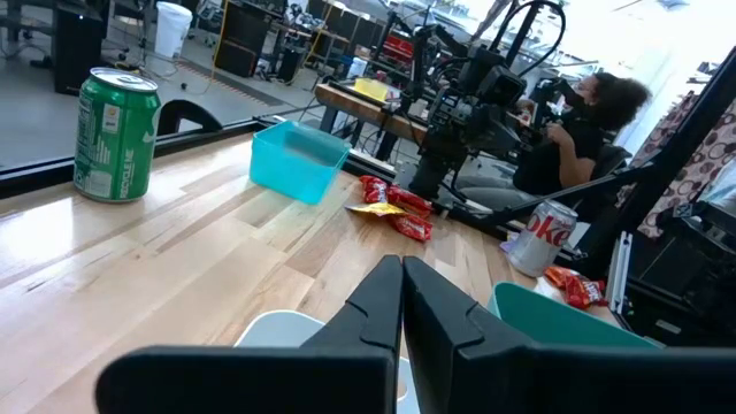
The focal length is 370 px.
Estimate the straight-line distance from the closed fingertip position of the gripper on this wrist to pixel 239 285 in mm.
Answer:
276

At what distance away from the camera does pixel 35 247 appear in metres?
0.294

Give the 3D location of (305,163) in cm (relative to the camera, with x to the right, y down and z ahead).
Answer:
(-9.3, -6.6, 53.2)

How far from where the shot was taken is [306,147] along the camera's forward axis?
70.5 cm

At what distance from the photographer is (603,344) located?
14.95 inches

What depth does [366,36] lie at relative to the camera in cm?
507.1

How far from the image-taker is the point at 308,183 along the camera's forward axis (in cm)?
54.3

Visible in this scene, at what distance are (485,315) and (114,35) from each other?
569.7 cm

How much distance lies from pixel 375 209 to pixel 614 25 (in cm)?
492.2

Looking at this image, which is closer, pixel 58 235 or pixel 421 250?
pixel 58 235

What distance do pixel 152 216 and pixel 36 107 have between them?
2.918 metres

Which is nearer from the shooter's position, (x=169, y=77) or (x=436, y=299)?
(x=436, y=299)

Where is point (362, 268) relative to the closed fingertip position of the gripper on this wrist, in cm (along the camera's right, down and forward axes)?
(-1.9, 5.2, 34.5)

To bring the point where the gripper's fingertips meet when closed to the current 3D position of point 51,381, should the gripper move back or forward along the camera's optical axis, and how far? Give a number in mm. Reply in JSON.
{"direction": "forward", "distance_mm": 105}

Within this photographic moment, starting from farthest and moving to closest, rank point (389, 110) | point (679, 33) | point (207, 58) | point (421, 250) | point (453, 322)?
point (207, 58)
point (679, 33)
point (389, 110)
point (421, 250)
point (453, 322)

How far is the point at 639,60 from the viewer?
4118 mm

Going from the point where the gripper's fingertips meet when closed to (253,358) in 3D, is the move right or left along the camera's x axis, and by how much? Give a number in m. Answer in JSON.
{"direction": "left", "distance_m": 0.021}

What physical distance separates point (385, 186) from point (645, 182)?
45.9 centimetres

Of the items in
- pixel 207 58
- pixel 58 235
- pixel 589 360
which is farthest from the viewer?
pixel 207 58

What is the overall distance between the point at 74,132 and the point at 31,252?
2641 mm

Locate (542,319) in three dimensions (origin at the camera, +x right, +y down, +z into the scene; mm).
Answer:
(177, 112, 381)

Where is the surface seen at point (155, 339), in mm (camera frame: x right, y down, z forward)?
(-153, 93, 264)

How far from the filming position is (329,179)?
1.783ft

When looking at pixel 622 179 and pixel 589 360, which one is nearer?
pixel 589 360

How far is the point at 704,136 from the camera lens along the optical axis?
61.0 cm

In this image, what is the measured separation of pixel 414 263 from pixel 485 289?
46.4 centimetres

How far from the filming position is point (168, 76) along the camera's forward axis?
4.010 m
